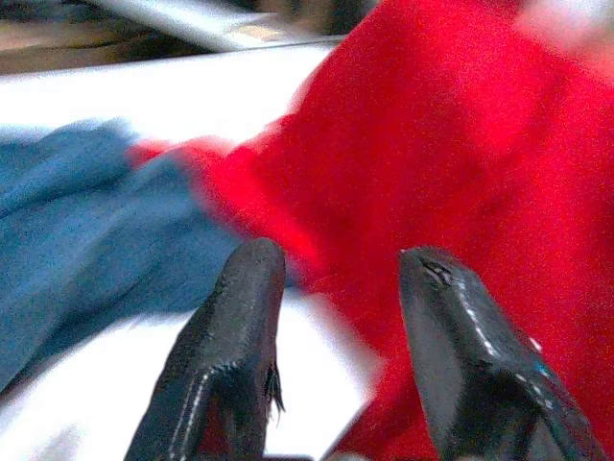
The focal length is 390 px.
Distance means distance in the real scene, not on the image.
Straight-line distance, pixel [247, 289] to pixel [436, 262]? Roughly is fine.
4 cm
Is pixel [120, 371] nearer than 40 cm to the camera or not? Yes or no?
yes
Tell me the distance from the camera to pixel [473, 315]. Roughly is fine.
7 cm
Please tell me the depth of pixel [438, 391] as seen from the camera. Roughly is fine.
7 cm
